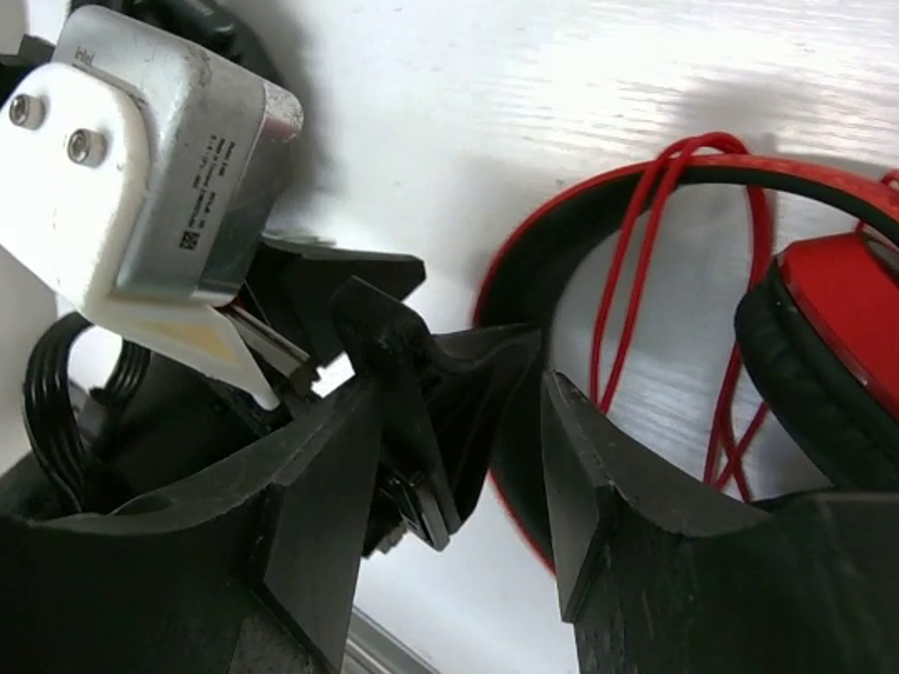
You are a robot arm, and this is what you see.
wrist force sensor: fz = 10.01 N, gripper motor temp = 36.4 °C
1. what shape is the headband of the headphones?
it's a curved arc.
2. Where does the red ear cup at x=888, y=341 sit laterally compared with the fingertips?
9.3 cm right.
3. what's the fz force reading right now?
10.01 N
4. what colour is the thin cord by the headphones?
the cord is red.
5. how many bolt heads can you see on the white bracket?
there are two bolt heads.
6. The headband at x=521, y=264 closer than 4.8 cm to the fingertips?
No.
